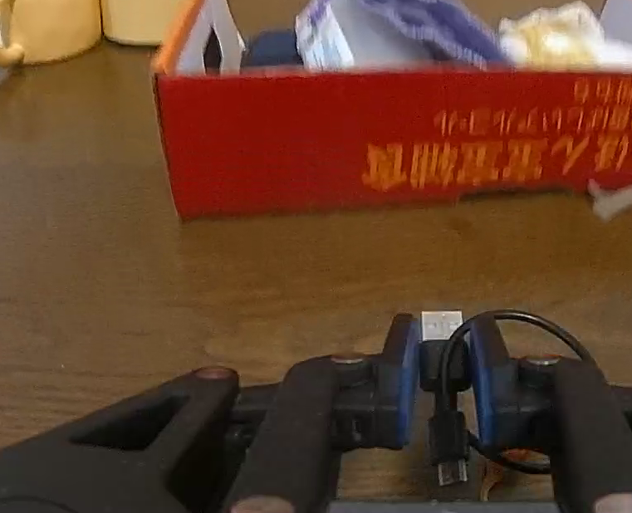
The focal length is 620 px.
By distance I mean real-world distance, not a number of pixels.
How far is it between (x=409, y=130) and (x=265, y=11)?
23.7 cm

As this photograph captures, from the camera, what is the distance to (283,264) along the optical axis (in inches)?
10.10

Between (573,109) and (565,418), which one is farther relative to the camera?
(573,109)

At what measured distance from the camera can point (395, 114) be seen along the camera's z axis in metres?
0.252

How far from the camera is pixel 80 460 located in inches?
2.84

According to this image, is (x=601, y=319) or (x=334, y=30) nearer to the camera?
(x=601, y=319)

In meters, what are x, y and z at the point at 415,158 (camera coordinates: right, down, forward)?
(0.043, -0.043, 0.267)

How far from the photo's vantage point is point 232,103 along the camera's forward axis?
245 mm

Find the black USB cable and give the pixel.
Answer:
[447,397]

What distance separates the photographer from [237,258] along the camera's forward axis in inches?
10.27

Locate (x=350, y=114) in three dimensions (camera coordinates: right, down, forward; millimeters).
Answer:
(13, -58, 251)

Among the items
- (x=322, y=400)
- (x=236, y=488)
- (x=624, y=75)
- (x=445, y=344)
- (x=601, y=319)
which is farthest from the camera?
(x=624, y=75)

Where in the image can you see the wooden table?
[36, 272]

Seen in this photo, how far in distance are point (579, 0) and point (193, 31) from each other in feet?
1.051

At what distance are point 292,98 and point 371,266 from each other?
75 millimetres

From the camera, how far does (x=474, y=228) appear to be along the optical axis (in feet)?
0.885

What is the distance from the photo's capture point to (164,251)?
267 mm

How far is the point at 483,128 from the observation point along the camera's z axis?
25.9 cm

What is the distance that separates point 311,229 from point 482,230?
76mm
